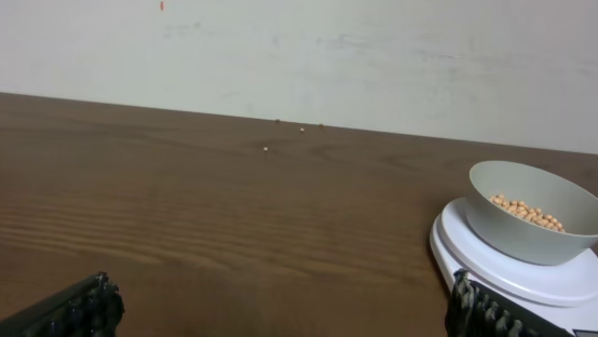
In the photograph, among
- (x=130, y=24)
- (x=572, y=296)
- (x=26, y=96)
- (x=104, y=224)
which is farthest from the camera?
(x=26, y=96)

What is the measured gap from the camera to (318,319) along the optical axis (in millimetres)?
281

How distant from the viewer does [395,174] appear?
50.4 centimetres

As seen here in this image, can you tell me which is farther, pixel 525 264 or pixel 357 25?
pixel 357 25

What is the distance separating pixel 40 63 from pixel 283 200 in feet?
1.561

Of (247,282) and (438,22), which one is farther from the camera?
(438,22)

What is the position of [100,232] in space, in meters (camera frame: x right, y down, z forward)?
(-0.193, 0.062, 0.330)

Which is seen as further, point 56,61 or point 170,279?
point 56,61

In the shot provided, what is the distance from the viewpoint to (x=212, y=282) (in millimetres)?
297

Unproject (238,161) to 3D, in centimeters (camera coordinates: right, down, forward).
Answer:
(-8.4, -0.9, 48.0)

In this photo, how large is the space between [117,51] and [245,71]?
20.6 cm

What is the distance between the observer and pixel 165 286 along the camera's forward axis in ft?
0.943

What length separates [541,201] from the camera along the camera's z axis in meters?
0.374

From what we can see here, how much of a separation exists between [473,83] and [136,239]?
1.821 ft

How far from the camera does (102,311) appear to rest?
8.8cm

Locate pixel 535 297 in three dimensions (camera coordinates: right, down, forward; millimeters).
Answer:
(193, 105, 289)

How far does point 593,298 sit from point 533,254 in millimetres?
55

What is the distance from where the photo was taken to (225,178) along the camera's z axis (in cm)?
43.8

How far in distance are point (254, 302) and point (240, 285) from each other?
0.85 inches

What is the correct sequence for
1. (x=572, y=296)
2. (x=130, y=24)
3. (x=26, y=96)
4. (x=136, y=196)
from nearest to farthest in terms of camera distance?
1. (x=572, y=296)
2. (x=136, y=196)
3. (x=130, y=24)
4. (x=26, y=96)

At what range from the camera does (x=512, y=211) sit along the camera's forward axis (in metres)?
0.353

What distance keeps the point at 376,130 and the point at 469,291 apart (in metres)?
0.554

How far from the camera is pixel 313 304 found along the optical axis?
29.3cm
